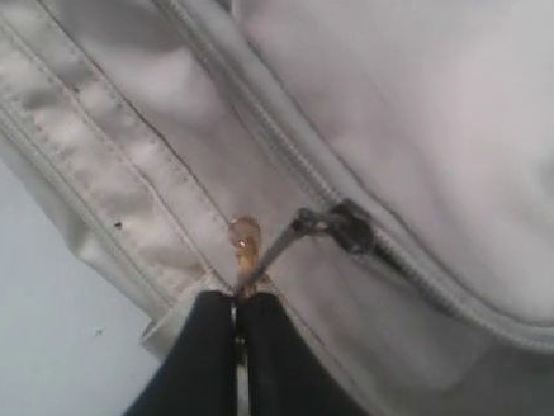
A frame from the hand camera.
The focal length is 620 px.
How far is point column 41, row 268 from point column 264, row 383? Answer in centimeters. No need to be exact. About 26 centimeters.
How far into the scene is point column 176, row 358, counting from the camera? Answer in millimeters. I'd estimate 94 millimeters.
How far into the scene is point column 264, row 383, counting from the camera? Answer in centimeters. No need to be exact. Looks like 9 centimeters.
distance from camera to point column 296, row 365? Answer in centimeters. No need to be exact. I'd say 9 centimeters.
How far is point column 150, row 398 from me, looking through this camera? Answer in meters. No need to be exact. Estimated at 0.08 meters.
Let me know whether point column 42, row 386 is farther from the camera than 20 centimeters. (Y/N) Y
